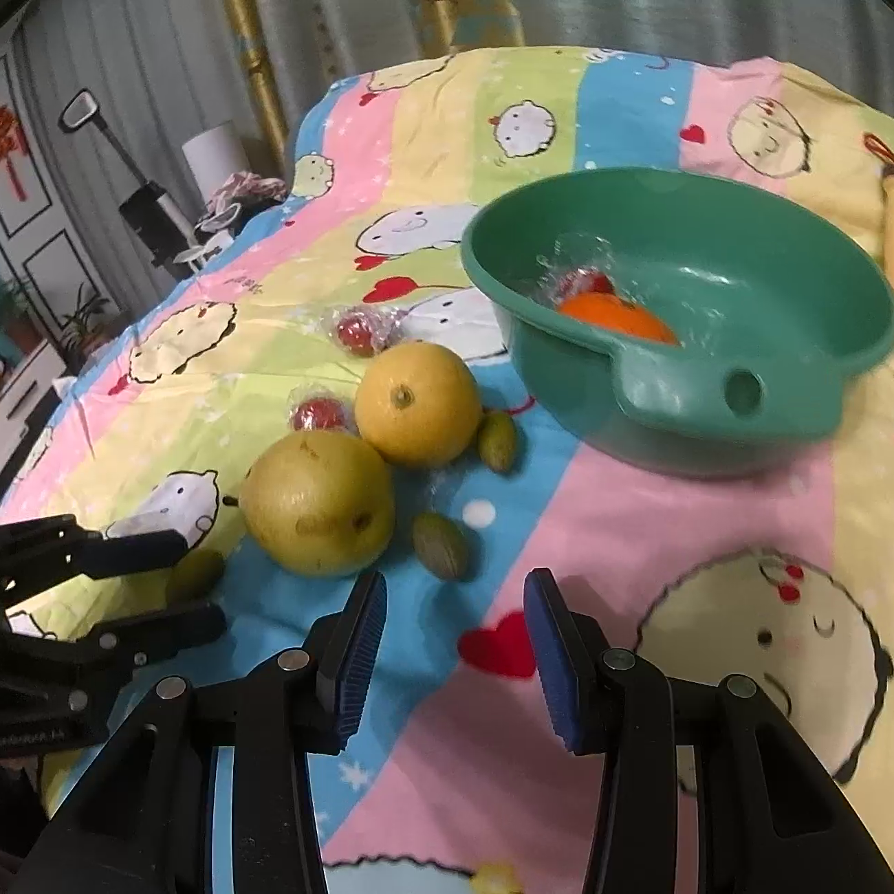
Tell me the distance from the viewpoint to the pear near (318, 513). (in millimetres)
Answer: It's 128 millimetres away.
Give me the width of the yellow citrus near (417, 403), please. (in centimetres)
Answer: Just about 4.9 centimetres.
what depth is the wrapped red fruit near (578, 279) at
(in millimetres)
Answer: It's about 203 millimetres away.
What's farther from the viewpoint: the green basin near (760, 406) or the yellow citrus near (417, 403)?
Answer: The yellow citrus, it's more distant.
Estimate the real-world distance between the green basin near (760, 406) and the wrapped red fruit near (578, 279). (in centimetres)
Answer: Around 14.5 centimetres.
